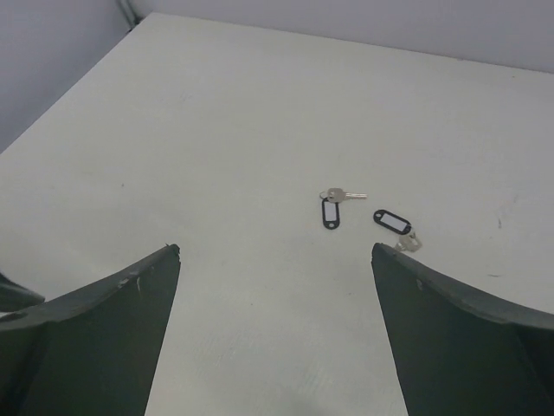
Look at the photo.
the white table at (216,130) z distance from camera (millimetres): 559
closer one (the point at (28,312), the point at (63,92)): point at (28,312)
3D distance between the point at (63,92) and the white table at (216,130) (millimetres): 461
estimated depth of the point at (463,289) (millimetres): 94
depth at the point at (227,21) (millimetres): 723
